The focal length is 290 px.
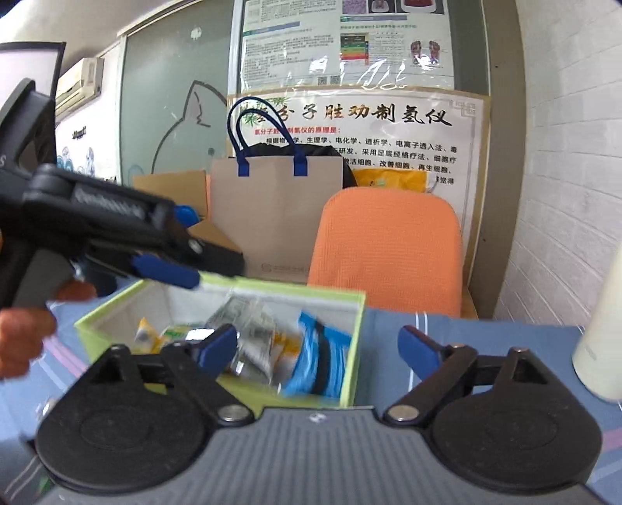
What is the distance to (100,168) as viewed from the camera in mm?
1433

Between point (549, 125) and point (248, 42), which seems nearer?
point (549, 125)

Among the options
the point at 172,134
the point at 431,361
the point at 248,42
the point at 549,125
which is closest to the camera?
the point at 431,361

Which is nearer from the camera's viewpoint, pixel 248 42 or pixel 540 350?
pixel 540 350

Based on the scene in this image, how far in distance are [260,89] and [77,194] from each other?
3.570 ft

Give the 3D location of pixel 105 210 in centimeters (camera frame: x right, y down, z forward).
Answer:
(-9.1, -2.1, 9.7)

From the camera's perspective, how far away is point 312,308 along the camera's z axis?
325mm

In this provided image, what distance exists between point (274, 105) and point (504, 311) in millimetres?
1136

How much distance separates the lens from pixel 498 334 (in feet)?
1.188

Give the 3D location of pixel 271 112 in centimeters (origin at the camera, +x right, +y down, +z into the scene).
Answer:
(-18.4, -56.3, 98.8)

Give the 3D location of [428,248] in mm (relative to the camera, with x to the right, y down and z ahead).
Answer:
(253, -29, 647)

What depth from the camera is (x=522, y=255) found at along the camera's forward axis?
781 mm

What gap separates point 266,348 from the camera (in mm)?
245

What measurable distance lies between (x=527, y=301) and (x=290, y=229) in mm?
752

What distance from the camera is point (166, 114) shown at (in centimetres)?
115.7

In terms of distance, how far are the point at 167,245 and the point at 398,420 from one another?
0.407ft

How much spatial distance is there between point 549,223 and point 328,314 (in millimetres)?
690

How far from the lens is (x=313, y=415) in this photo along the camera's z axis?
0.056 m

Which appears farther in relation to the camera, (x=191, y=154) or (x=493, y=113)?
(x=191, y=154)

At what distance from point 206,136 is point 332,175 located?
71.7 centimetres

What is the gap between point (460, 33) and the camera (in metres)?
0.675

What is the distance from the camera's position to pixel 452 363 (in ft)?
0.256

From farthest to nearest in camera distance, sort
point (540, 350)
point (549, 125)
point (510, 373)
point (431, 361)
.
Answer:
point (549, 125)
point (540, 350)
point (431, 361)
point (510, 373)
